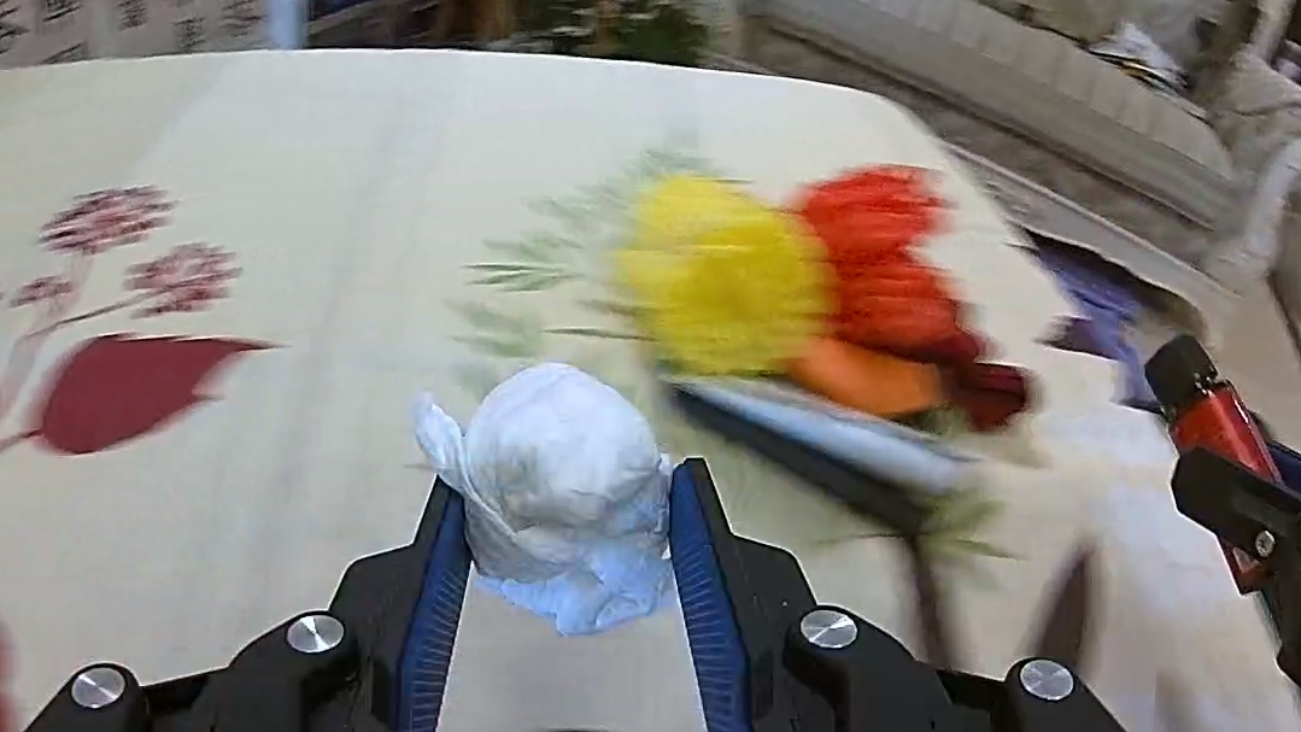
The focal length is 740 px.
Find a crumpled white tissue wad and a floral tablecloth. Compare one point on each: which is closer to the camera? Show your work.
Crumpled white tissue wad: at (568, 491), depth ≈ 10.6 cm
Floral tablecloth: at (270, 175), depth ≈ 31.1 cm
Compare the depths: 10.6 < 31.1
Closer to the camera: crumpled white tissue wad
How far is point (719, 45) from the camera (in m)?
1.723
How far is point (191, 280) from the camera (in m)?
0.251
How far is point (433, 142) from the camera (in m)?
0.347
